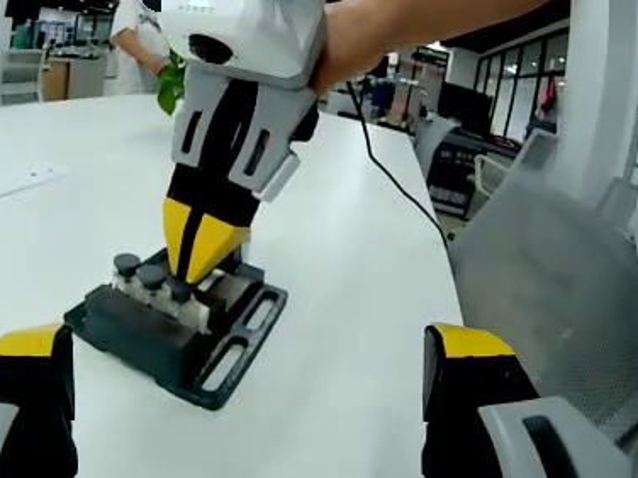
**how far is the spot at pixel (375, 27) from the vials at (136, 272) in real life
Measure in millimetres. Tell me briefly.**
I'd say 223 mm.

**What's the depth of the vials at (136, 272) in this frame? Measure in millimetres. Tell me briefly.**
Maybe 216 mm.

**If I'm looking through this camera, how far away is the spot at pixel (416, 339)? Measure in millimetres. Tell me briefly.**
The camera is 327 mm from the spot at pixel (416, 339).

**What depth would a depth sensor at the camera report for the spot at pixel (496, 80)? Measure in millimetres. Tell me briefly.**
The spot at pixel (496, 80) sits about 5470 mm away.

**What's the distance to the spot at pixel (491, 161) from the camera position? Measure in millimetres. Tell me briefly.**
Approximately 2259 mm.

